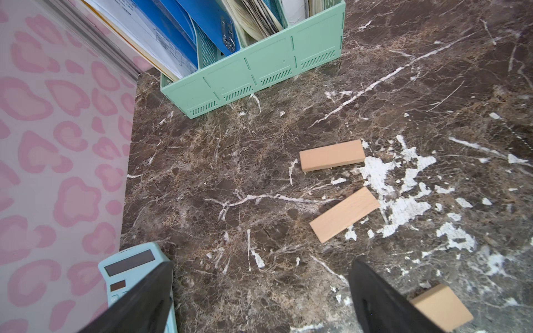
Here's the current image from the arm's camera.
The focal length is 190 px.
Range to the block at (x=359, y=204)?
approx. 246 mm
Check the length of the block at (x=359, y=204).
approx. 89 mm
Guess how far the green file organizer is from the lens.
approx. 312 mm
